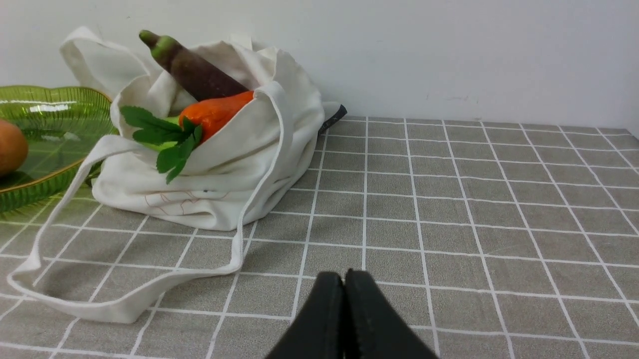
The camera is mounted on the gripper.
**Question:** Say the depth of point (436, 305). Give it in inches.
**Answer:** 13.1 inches

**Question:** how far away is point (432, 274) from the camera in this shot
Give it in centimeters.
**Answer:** 36.1 centimeters

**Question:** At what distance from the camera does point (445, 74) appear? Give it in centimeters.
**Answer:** 56.8 centimeters

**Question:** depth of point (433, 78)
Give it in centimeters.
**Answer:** 57.2 centimeters

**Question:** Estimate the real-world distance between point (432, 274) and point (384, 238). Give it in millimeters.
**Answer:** 55 millimeters

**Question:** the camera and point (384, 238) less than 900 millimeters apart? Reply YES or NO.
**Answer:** YES

